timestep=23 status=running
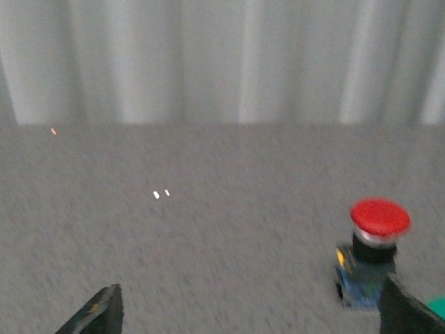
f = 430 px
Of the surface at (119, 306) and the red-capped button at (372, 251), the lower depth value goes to the surface at (119, 306).
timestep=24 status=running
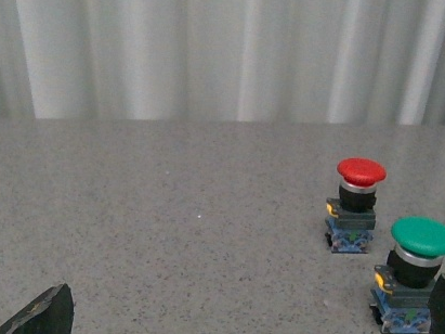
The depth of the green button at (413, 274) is 11 inches.
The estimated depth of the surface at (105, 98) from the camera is 27 inches.
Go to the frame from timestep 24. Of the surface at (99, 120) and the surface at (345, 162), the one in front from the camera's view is the surface at (345, 162).
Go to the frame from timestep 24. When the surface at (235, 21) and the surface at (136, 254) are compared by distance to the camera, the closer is the surface at (136, 254).
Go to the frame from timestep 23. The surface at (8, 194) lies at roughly 18 inches from the camera.
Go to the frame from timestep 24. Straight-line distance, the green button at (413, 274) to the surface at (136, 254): 8 inches.
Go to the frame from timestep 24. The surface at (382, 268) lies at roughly 11 inches from the camera.
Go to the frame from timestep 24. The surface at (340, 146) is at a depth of 24 inches.
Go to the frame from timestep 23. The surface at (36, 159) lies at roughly 21 inches from the camera.
